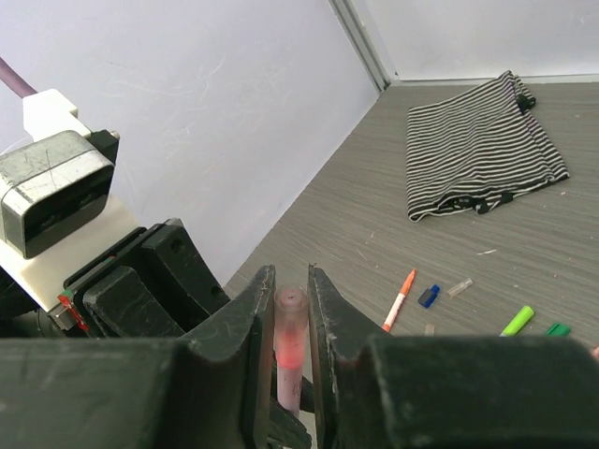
[request] the camera and the spot at [115, 30] more than 26 cm apart?
A. No
B. Yes
[reply] B.
[request] Work out how far the spot at [408, 25] is from the camera's viewpoint.
A. 128.1 cm
B. 73.3 cm
[reply] B.
[request] Given 100 cm, is the spot at [232, 223] nearer the camera than that?
A. Yes
B. No
[reply] A.
[request] How far is the spot at [26, 282] from where the picture was taken?
A. 21.2 cm
B. 14.8 cm
C. 43.0 cm
D. 30.2 cm
[reply] B.
[request] please estimate depth for the spot at [290, 99]
A. 81.3 cm
B. 41.9 cm
[reply] A.
[request] The spot at [29, 171] and the spot at [399, 87]: which of them is farther from the lens?
A. the spot at [399, 87]
B. the spot at [29, 171]
[reply] A.
[request] If I drew a straight line from the spot at [26, 282] to the spot at [232, 223], how long would it be?
A. 6.8 cm
B. 67.6 cm
C. 14.6 cm
D. 31.4 cm
[reply] B.
